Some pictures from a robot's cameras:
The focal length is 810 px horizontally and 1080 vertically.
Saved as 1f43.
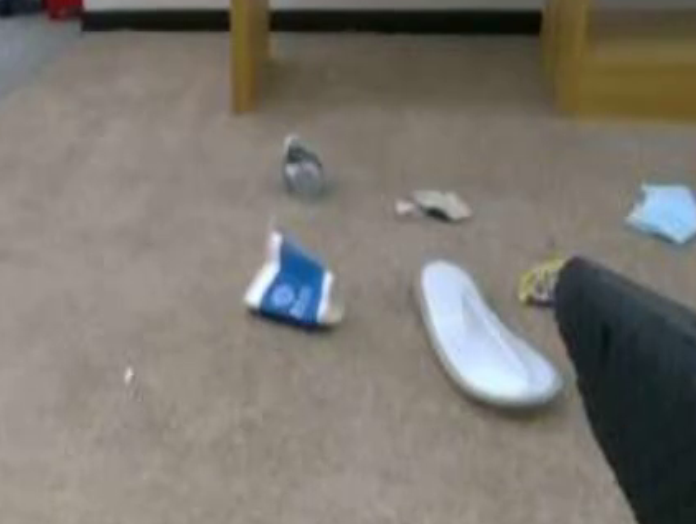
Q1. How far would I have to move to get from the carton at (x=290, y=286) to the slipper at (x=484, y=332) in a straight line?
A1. 23.4 cm.

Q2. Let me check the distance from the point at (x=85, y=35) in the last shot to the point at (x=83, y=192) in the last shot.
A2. 99.6 cm.

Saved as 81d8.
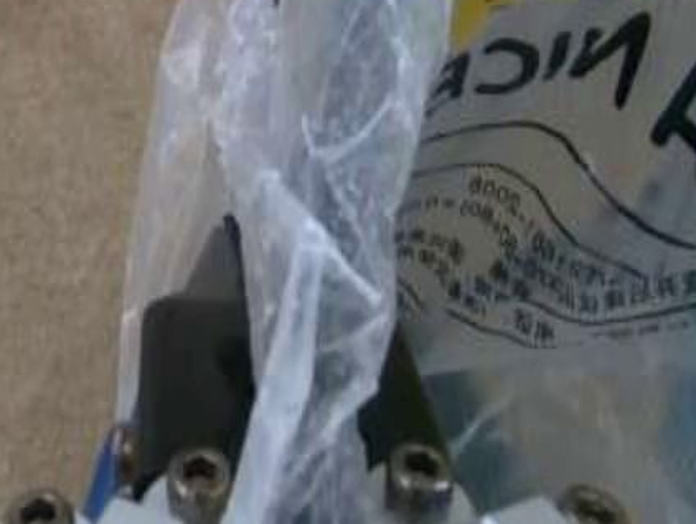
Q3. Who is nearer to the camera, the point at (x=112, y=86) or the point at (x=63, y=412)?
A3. The point at (x=63, y=412).

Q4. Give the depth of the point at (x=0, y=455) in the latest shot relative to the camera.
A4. 39.1 cm.

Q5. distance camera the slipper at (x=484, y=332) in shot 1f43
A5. 96.9 cm.

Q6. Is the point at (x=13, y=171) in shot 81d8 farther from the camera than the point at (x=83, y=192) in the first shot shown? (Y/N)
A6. N.

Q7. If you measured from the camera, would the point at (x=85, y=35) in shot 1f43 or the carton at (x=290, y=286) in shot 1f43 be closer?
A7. The carton at (x=290, y=286) in shot 1f43.

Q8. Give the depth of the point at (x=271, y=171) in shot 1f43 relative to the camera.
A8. 143.6 cm.

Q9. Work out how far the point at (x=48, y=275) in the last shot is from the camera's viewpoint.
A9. 43.2 cm.

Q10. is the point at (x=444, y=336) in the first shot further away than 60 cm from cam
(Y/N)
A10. Y.

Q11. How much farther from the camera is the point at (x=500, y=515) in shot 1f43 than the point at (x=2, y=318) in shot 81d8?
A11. 37.2 cm.

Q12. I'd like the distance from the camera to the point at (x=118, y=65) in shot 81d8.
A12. 49.4 cm.

